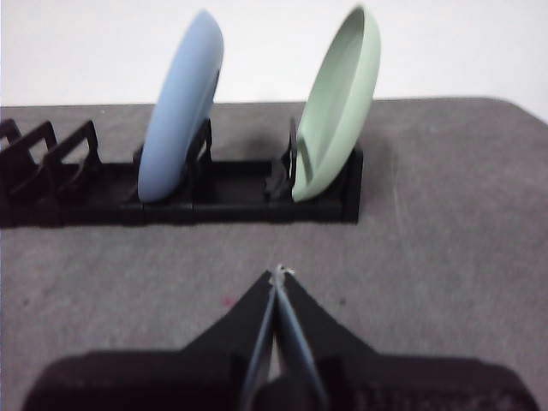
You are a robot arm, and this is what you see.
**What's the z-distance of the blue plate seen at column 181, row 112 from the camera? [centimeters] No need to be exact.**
About 31 cm

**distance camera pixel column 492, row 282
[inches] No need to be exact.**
About 12 in

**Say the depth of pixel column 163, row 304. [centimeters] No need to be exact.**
About 30 cm

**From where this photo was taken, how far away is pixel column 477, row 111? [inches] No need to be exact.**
About 26 in

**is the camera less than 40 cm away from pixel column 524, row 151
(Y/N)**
N

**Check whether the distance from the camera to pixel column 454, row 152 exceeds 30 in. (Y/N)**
N

